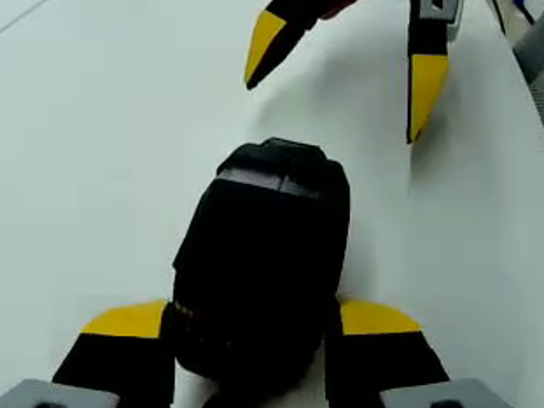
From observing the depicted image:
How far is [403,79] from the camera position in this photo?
276 millimetres

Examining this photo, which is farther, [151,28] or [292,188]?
[151,28]

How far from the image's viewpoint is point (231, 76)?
0.271 m

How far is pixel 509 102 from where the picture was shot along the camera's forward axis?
0.265m

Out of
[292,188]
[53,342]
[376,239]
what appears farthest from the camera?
[376,239]

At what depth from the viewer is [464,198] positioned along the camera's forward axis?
0.206m

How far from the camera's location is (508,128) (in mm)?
245

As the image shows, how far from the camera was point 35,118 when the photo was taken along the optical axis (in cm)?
23.6

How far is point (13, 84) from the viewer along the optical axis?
0.261m

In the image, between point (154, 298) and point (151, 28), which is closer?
point (154, 298)

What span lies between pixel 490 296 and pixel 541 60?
0.286 m

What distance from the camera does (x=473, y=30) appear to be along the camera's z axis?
13.44 inches

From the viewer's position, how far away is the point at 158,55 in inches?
11.31

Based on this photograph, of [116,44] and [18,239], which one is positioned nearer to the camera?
[18,239]

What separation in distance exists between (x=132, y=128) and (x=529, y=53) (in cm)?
39.4

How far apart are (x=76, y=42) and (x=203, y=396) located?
1.080 feet

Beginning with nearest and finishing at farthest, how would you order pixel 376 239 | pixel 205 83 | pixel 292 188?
pixel 292 188
pixel 376 239
pixel 205 83

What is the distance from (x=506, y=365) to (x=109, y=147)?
26.2 cm

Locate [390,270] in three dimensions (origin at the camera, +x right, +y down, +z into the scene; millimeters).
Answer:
(60, 35, 180)

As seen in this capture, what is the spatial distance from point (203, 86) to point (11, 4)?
1.267ft

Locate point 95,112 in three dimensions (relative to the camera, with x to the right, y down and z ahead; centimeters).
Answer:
(-12.9, -6.2, 24.2)

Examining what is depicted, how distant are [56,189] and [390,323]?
0.197 m

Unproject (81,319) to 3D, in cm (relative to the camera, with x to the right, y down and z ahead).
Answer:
(-9.0, 6.0, 15.7)
